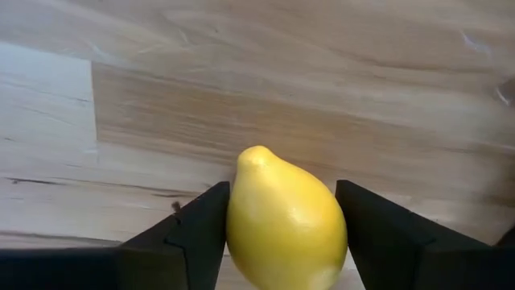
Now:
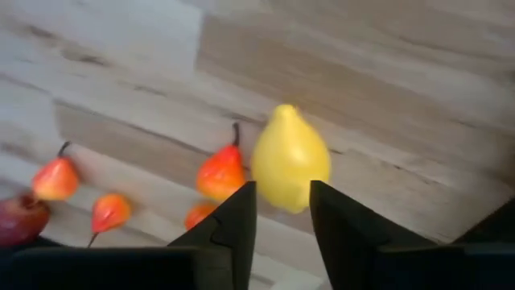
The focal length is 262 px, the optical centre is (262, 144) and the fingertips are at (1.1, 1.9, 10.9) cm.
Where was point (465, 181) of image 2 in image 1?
[465, 213]
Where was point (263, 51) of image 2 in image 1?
[192, 103]
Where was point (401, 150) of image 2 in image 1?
[395, 193]
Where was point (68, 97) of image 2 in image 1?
out of view
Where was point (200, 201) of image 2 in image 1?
out of view
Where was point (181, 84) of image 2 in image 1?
[79, 166]
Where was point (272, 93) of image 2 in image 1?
[215, 155]
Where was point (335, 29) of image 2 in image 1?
[286, 62]
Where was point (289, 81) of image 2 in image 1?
[236, 138]
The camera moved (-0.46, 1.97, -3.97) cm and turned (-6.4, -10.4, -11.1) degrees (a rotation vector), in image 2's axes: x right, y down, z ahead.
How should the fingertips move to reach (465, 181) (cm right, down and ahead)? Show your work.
In image 1: (465, 213)
Lens distortion: small
With the camera's turn undone = (465, 213) rotated by (6.4, 10.4, 11.1) degrees = (527, 239)
Parallax in x = 527 − 465 = 62 px
Pixels from centre = 527 − 262 = 265 px
Depth = (focal length × move right − pixels from centre × move ahead) / parallax = (262 × (-0.46) − 265 × (-3.97)) / 62 = (-120.52 − (-1052.05)) / 62 = 931.53 / 62 = 15.0 cm
Right of the camera ≈ 11.8 cm
Down from the camera ≈ 2.1 cm
Offset = (right, down, depth) − fingertips = (11.8, 2.1, 15.0) − (1.1, 1.9, 10.9) = (10.7, 0.2, 4.1) cm
Between the fingers? no
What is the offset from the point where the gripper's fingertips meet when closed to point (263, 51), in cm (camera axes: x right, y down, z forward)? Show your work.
In image 1: (192, 103)
Lens distortion: small
With the camera's turn undone = (192, 103) rotated by (6.4, 10.4, 11.1) degrees = (252, 66)
Parallax in y = 66 − 51 = 15 px
Pixels from centre = 66 − 144 = -78 px
Depth = (focal length × move down − pixels from centre × move ahead) / parallax = (262 × 1.97 − (-78) × (-3.97)) / 15 = (516.14 − 309.66) / 15 = 206.48 / 15 = 13.8 cm
Right of the camera = (x − centre x) × depth / focal length = (263 − 262) × 13.8 / 262 = 0.1 cm
Down from the camera = (y − centre y) × depth / focal length = (51 − 144) × 13.8 / 262 = -4.9 cm
Offset = (right, down, depth) − fingertips = (0.1, -4.9, 13.8) − (1.1, 1.9, 10.9) = (-1.0, -6.8, 2.9) cm
Between the fingers? no
